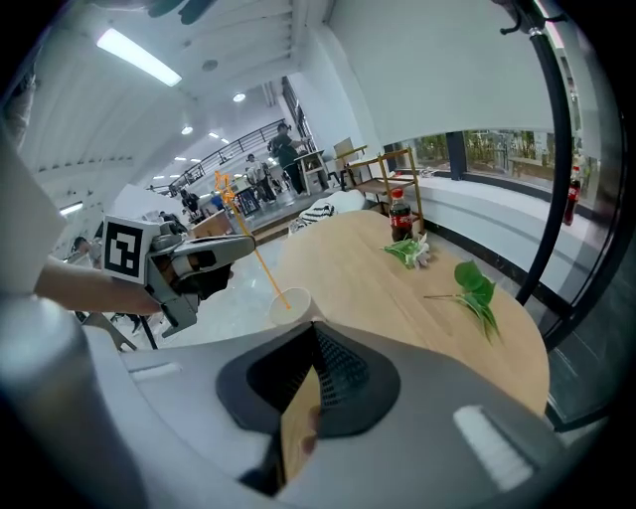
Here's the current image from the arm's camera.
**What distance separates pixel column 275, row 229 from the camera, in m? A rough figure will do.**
3.8

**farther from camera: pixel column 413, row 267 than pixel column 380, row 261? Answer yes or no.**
no

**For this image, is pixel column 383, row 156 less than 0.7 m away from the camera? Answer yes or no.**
no

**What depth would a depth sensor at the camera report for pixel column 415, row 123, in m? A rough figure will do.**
1.6

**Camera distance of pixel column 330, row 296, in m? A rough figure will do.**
0.5

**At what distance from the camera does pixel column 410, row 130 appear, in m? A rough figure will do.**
1.7

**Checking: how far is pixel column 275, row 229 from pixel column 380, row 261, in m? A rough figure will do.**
3.5

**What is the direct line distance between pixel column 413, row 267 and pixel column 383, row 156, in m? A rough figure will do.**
1.4

